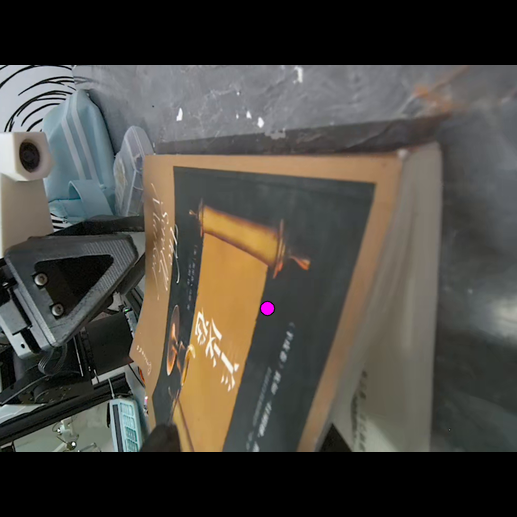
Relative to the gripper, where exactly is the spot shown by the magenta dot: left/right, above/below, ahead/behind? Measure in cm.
right: 0.9 cm, up: 2.0 cm, forward: 2.7 cm

